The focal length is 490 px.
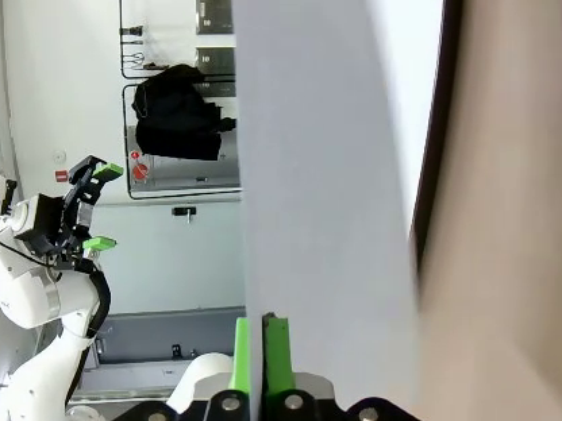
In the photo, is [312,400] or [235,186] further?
[235,186]

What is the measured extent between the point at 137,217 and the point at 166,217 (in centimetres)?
28.8

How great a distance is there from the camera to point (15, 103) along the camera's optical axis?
12.434ft

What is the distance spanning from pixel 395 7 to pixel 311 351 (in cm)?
44.5

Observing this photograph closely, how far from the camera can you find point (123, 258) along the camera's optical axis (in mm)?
4641

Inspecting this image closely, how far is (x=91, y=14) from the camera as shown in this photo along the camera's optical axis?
361.2 cm

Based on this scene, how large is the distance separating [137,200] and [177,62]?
53.44 inches

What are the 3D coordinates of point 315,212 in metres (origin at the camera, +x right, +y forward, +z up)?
(0.011, 0.158, -0.001)

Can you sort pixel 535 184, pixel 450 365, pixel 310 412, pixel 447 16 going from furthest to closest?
pixel 450 365 > pixel 447 16 > pixel 535 184 > pixel 310 412

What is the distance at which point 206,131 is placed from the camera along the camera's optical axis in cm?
394.1

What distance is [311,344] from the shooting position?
0.170m

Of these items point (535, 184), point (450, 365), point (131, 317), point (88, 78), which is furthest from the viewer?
point (131, 317)

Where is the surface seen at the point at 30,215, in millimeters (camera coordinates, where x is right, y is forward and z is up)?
(-320, 567, -7)

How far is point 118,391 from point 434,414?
4.581 metres

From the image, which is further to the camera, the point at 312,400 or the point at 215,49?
the point at 215,49

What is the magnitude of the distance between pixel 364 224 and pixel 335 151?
3.0cm

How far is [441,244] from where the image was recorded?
0.466m

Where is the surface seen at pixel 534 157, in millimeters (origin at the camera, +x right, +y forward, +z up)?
(186, 323, 38)

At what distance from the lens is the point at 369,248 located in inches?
6.88

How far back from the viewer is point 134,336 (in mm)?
4948

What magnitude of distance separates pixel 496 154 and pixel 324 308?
0.270 meters

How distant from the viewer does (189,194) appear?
4509mm

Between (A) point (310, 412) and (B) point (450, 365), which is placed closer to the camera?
(A) point (310, 412)
